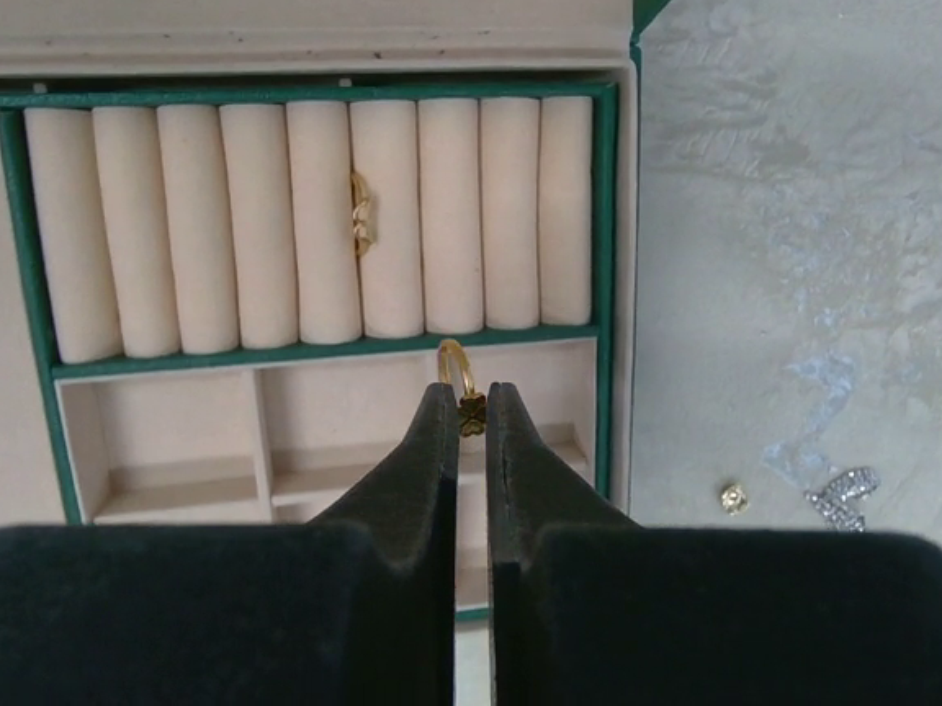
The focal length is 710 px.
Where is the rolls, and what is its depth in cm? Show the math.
Pixel: (265, 224)
Edges: (251, 105), (272, 347)
Size in the image = √((272 − 251)² + (347 − 105)²) = 243 px
True size ≈ 6.1 cm
Depth = focal length × true size ÷ size in the image = 710 × 6.1 ÷ 243 = 17.8 cm
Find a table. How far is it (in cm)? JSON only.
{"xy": [919, 167], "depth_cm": 26.9}
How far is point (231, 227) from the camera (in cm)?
18.0
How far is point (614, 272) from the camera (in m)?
0.198
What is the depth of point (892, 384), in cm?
29.0
